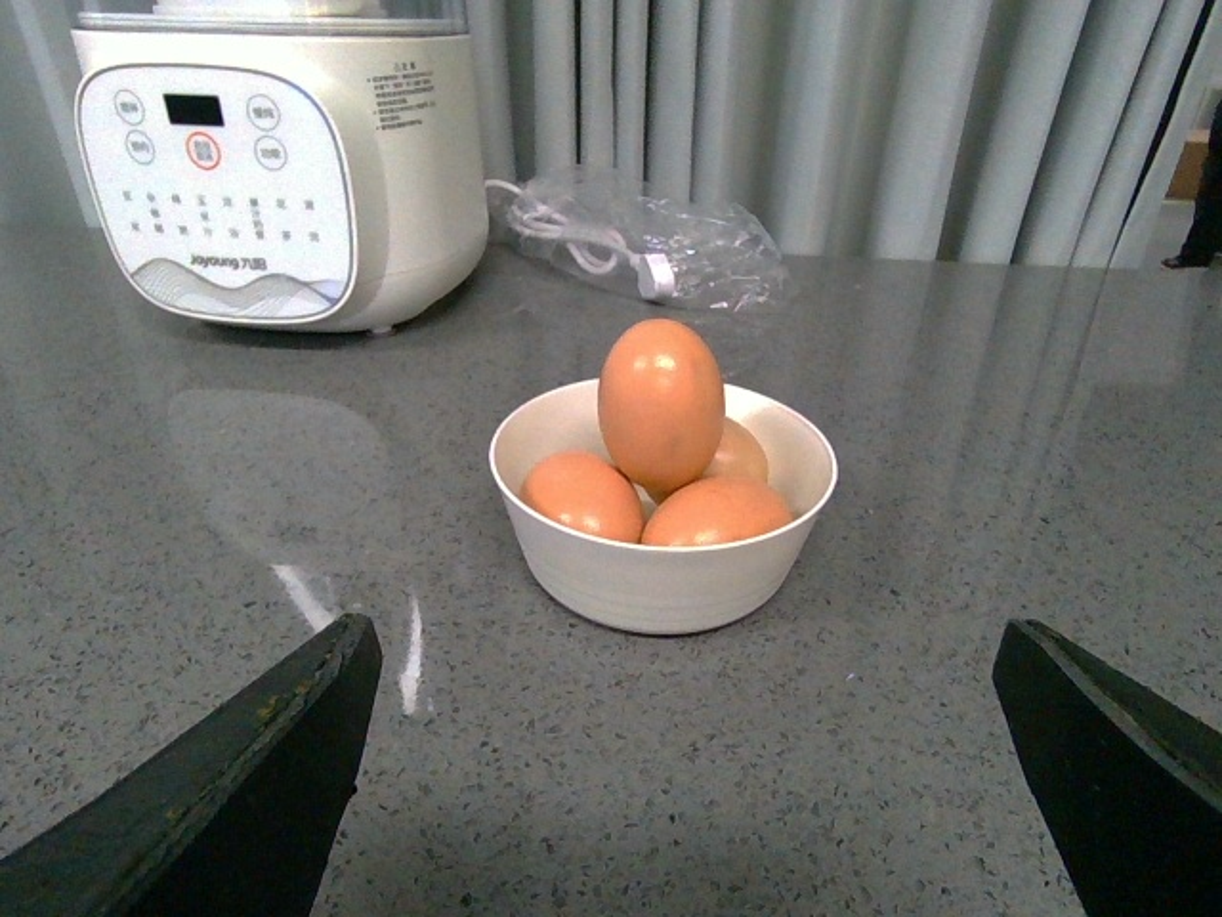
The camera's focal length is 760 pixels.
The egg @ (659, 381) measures 41mm across.
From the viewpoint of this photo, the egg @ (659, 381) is 239mm away.
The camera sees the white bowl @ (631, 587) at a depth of 231mm.
